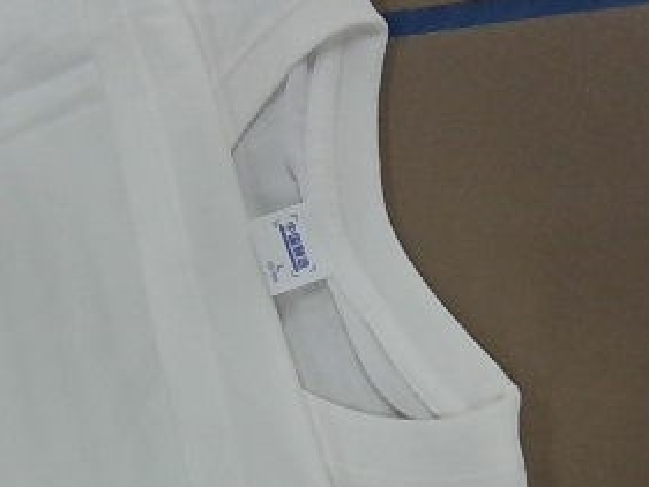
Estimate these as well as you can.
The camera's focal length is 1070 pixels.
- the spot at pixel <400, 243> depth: 39.1 centimeters
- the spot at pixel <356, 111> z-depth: 40.0 centimeters
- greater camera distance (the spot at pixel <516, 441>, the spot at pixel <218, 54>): The spot at pixel <218, 54>
